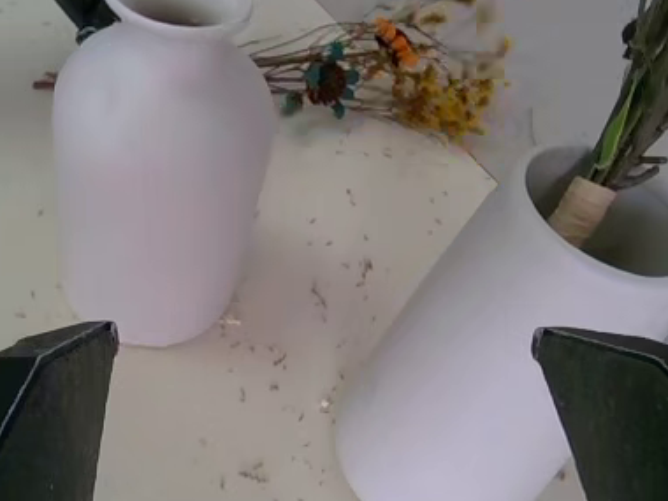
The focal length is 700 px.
Between point x=454, y=101 and point x=16, y=480, the one more in the foreground is point x=16, y=480.
From point x=628, y=368 to point x=454, y=101 it is 40.5 cm.
Judging by eye, point x=530, y=115 is 48.6 cm from the camera.
When point x=628, y=368 and point x=269, y=355 are compared by distance to the camera, the closer is point x=628, y=368.
Relative to point x=94, y=433, point x=501, y=136 is further back by 36.9 cm.
A string stretched from point x=530, y=115 to point x=269, y=355 would measure 28.1 cm.
